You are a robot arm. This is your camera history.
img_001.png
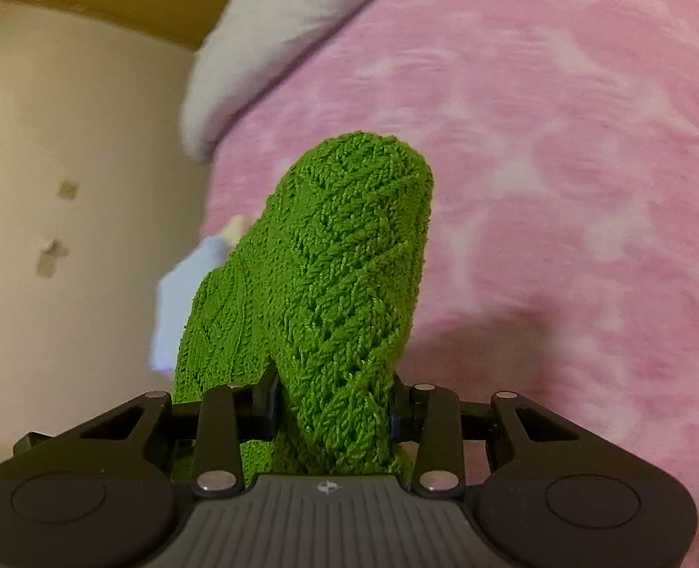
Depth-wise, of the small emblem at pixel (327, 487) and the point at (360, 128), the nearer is the small emblem at pixel (327, 487).
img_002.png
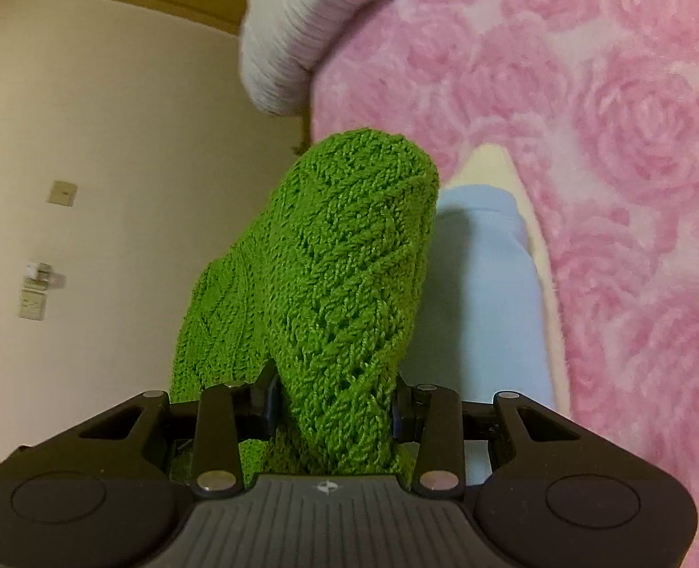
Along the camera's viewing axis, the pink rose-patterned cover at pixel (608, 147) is 8 inches out.
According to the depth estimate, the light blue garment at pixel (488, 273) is 7 inches from the camera.
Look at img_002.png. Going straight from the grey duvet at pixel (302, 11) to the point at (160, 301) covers 36 inches.
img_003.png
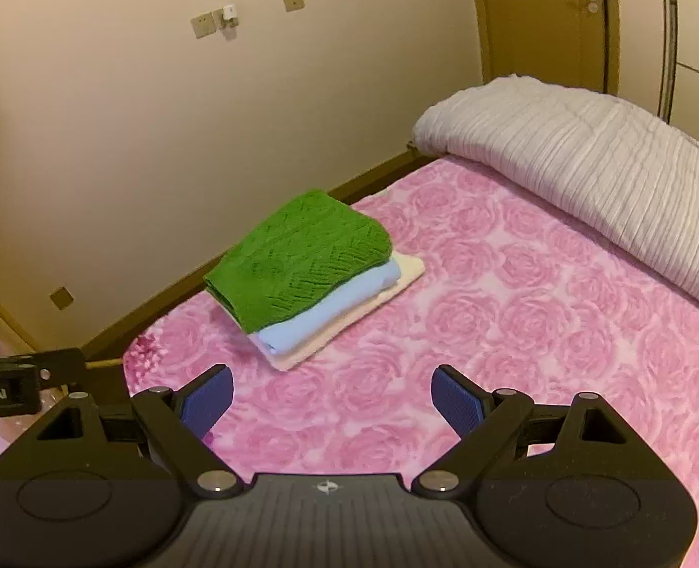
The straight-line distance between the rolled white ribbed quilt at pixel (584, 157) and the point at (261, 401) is 32 inches.
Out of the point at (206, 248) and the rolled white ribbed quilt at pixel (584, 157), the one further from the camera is the point at (206, 248).
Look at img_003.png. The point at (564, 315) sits 23 inches from the camera.
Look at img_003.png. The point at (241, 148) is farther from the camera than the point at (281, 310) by 34 inches.
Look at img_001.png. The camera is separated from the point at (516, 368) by 11 inches.
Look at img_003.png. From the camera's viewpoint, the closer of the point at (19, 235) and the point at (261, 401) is the point at (261, 401).
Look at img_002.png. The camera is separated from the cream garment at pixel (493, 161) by 10 inches.
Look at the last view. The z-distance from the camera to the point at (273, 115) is 55 inches.
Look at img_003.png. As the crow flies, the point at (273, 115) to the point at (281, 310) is 45 inches.
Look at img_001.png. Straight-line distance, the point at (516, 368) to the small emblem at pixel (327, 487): 11 inches.
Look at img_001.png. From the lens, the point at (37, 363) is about 44 inches away.
